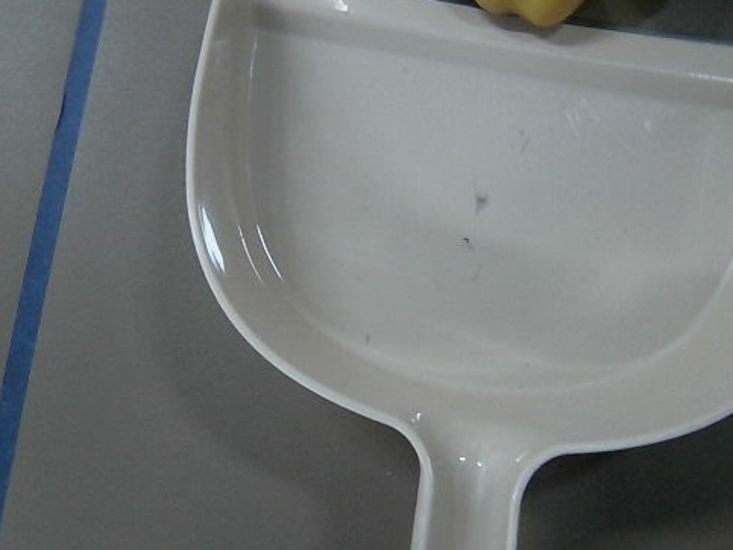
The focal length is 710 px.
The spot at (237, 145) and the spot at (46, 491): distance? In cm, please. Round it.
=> 15
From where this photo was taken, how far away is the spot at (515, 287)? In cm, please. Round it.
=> 27
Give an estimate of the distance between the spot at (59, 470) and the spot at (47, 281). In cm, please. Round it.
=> 7
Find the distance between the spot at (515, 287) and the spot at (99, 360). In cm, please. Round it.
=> 16
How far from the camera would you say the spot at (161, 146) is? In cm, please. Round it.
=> 28
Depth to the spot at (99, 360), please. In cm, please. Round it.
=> 28
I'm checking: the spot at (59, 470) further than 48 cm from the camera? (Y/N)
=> N
